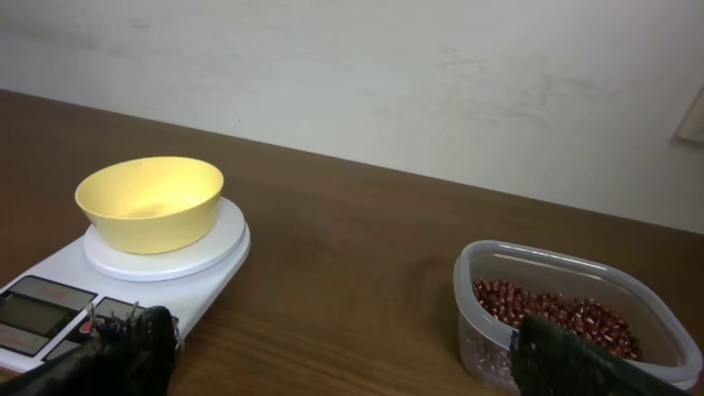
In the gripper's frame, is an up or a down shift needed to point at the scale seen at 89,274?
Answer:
You'd move down.
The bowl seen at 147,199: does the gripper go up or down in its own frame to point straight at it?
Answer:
It's down in the gripper's frame.
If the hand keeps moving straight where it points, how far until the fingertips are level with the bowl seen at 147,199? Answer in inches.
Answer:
Close to 10.3 in.
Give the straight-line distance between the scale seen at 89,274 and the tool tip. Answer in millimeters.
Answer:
Distance is 302 mm.
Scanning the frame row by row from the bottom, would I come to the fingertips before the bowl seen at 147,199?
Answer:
Yes.
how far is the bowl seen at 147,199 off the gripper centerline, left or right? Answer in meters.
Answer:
About 0.210 m to the left, I think.
